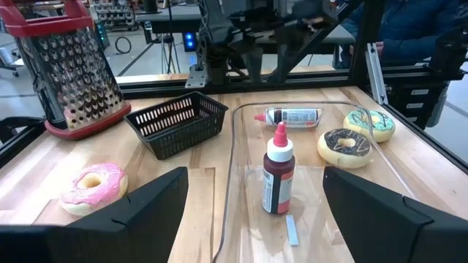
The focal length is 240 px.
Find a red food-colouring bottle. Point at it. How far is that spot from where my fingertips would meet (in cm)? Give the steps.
Where the fingertips would meet: at (258, 175), depth ≈ 11.0 cm
Red food-colouring bottle: at (278, 158), depth ≈ 24.6 cm
Forward = object depth − fingertip depth = 24.6 − 11.0 = 13.6 cm
Right of the fingertips ≈ 3.4 cm
Down from the fingertips ≈ 0.6 cm
Total distance = √(forward² + right² + down²) = √(13.6² + 3.4² + 0.6²) = 14.0 cm
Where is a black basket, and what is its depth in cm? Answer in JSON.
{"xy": [156, 123], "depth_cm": 45.6}
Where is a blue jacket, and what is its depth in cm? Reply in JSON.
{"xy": [417, 19], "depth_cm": 101.6}
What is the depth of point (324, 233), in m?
0.270
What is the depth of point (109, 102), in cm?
47.9
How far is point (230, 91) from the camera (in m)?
0.604
